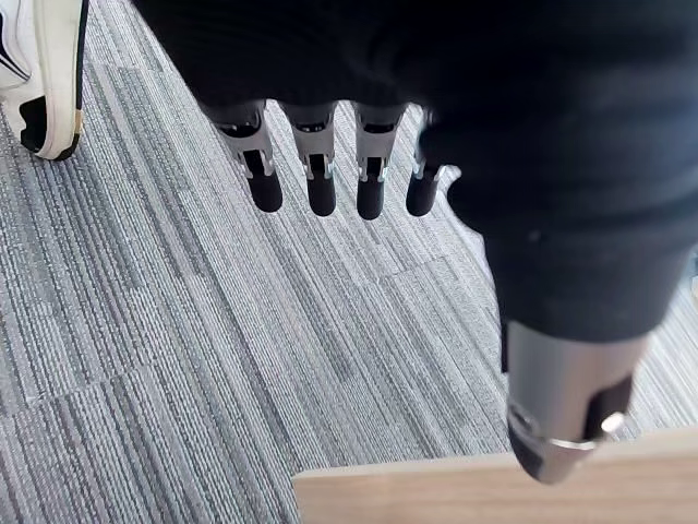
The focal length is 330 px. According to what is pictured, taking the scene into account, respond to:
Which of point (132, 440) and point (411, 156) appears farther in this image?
point (411, 156)

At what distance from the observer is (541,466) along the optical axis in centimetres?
7.3

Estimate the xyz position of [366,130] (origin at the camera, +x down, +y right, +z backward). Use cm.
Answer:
(-5.8, 0.3, -13.7)

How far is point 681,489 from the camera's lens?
111 mm

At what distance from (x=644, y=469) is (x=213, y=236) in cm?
48.3

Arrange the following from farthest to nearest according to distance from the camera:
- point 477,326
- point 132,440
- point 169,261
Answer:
point 477,326, point 169,261, point 132,440

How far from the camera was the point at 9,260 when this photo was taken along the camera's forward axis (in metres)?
0.329

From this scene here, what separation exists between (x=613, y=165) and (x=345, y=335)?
495mm

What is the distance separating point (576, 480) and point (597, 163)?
0.491ft

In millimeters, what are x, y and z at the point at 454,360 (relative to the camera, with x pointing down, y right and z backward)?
(172, 182, -637)

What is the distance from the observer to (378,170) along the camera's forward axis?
163 mm

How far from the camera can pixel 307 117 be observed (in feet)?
0.383

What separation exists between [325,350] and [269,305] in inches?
4.14

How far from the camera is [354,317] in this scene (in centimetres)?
54.8

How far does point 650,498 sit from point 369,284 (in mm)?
496

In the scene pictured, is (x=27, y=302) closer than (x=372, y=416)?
Yes

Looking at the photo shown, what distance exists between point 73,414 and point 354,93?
396 mm

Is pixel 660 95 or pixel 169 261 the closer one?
pixel 660 95

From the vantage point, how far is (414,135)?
0.987 m

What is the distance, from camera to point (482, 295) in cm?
79.8

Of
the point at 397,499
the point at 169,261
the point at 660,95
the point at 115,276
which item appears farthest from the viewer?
the point at 169,261

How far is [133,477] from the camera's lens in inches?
12.27

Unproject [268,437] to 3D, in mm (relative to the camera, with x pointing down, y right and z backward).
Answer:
(196, -108, -393)
